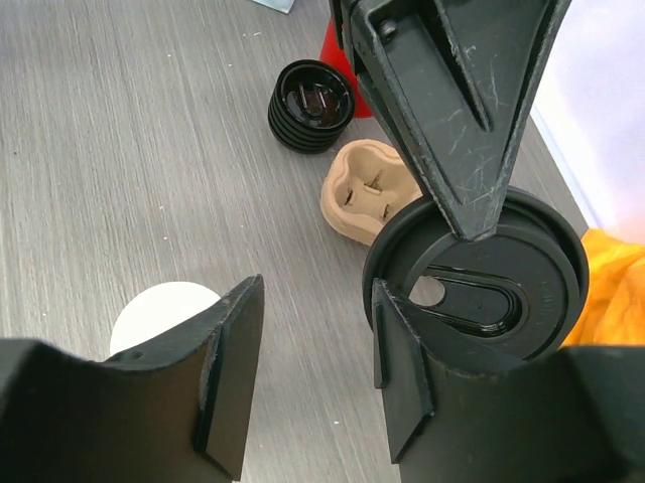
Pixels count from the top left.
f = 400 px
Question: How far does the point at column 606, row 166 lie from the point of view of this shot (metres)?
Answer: Looks like 0.531 m.

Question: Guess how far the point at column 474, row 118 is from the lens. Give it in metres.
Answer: The point at column 474, row 118 sits about 0.129 m away.

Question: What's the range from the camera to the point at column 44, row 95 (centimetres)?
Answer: Depth: 42.7 cm.

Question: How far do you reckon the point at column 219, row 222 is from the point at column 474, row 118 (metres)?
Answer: I'd say 0.334 m.

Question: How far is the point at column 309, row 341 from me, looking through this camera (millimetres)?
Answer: About 398 mm from the camera.

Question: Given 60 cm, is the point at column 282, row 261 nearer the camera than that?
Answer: yes

